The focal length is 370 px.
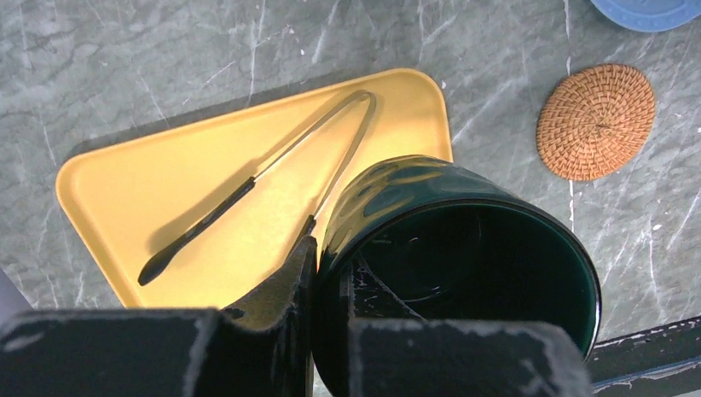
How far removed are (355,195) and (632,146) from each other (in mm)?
298

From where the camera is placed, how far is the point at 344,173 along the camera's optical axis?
306 mm

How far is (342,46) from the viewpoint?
0.890 feet

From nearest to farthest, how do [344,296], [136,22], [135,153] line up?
[344,296], [136,22], [135,153]

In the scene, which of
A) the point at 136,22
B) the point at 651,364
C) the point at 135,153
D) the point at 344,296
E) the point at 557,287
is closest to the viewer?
the point at 344,296

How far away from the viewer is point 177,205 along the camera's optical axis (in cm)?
30.4

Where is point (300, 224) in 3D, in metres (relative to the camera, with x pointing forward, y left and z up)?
(0.320, 0.043, -0.022)

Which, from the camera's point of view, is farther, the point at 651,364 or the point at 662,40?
the point at 651,364

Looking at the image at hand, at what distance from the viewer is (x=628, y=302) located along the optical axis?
0.39 meters

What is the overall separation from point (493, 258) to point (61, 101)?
31.2 centimetres

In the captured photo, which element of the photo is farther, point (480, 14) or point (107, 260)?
point (107, 260)

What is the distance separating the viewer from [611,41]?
28.7 cm

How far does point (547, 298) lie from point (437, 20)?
0.22m

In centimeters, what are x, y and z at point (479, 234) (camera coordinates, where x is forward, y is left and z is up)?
(17.9, -6.3, -1.7)

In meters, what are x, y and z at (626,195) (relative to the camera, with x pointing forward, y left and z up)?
(0.341, -0.257, 0.002)

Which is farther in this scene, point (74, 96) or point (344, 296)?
point (74, 96)

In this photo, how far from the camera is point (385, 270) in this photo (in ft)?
0.59

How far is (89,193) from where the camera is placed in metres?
0.29

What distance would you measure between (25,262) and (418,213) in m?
0.37

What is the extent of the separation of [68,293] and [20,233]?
66 millimetres

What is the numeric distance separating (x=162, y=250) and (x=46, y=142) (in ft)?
0.39

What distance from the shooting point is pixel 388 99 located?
286 millimetres

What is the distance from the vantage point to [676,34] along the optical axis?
0.950 feet
